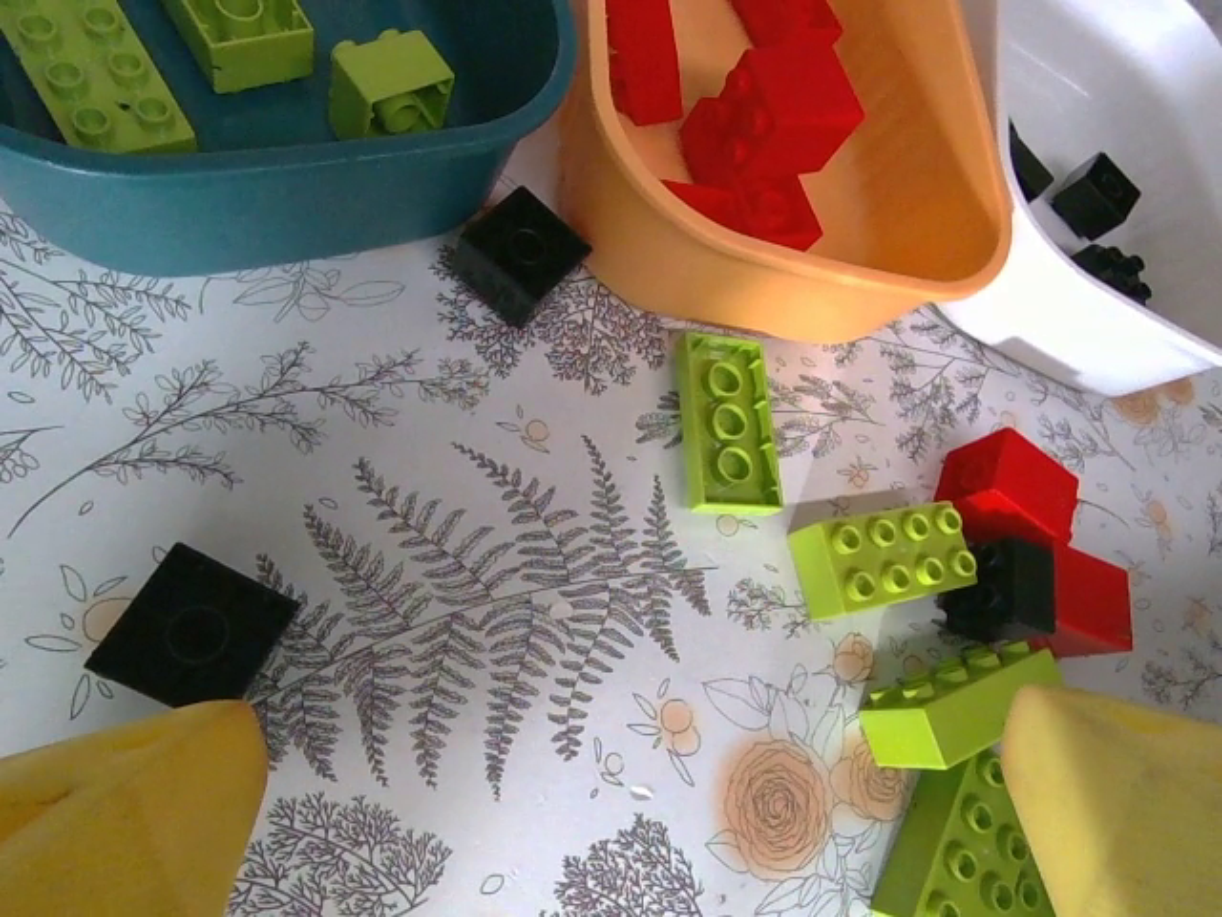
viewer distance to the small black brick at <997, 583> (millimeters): 263
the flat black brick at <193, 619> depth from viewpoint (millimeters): 169
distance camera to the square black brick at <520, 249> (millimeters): 235
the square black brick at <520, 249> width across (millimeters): 32
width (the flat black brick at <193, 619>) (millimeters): 32
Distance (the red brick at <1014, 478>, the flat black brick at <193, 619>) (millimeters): 269
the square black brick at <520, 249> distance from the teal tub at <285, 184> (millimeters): 77
